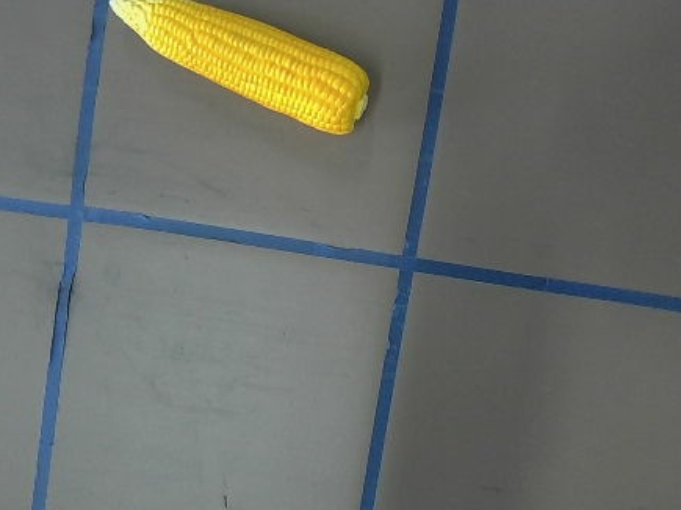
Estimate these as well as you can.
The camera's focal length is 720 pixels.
The camera depth at the point at (273, 287) is 515 millimetres.
The real-world distance between the point at (425, 452) and the point at (254, 232) is approximately 200 millimetres.
Measured point to point, the point at (273, 287) and the point at (482, 143) are 178 millimetres apart.
Seen from the camera, the point at (254, 232) lies at a depth of 513 millimetres.
The point at (291, 19) and the point at (41, 44) are 177 millimetres apart.
In camera coordinates, the point at (41, 44) has a depth of 508 millimetres.
From the viewpoint of this photo, the point at (425, 452) is 519 millimetres away.
The z-distance from the camera to the point at (667, 85) is 500 millimetres.
